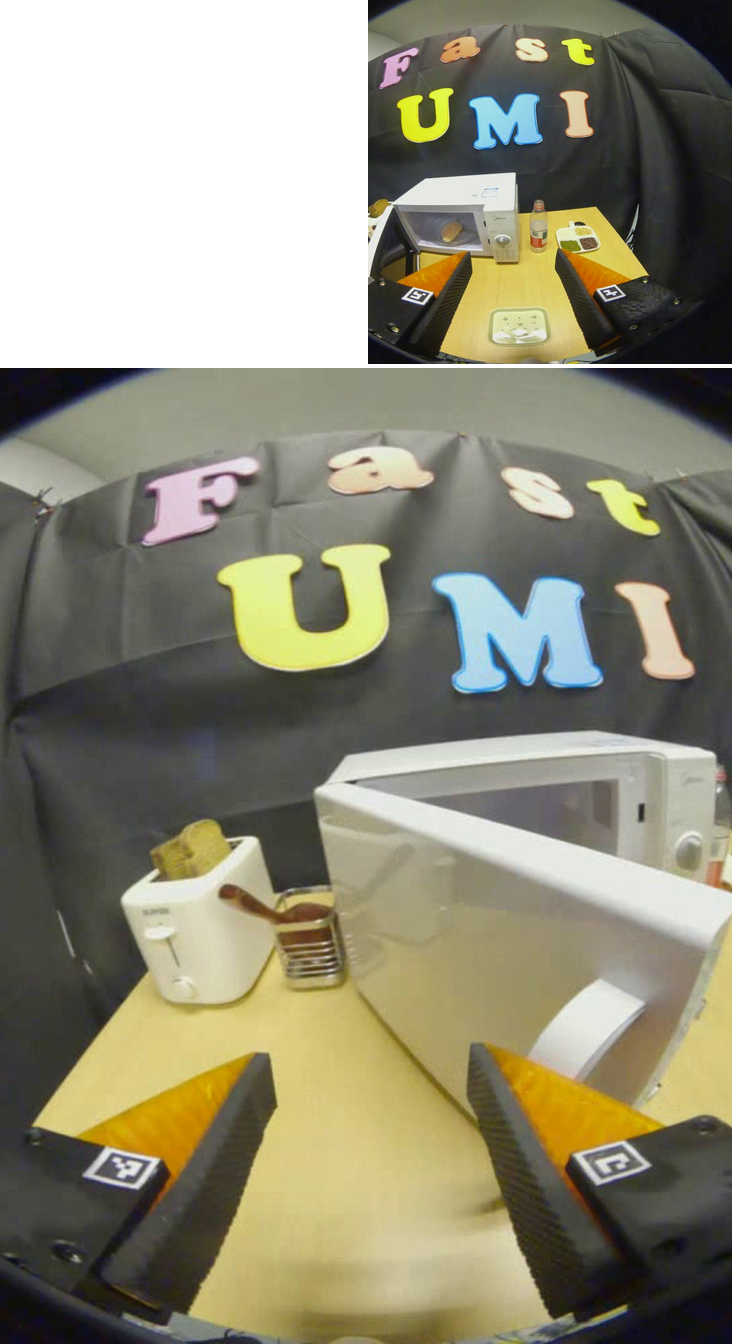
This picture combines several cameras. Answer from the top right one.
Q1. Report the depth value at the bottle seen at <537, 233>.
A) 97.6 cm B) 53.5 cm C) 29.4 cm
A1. B) 53.5 cm

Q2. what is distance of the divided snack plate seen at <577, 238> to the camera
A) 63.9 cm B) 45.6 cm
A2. A) 63.9 cm

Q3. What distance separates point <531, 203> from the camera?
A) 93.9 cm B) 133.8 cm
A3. A) 93.9 cm

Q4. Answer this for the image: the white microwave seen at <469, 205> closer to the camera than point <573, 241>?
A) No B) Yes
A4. B) Yes

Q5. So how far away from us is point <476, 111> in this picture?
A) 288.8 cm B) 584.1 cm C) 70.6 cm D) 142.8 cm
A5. C) 70.6 cm

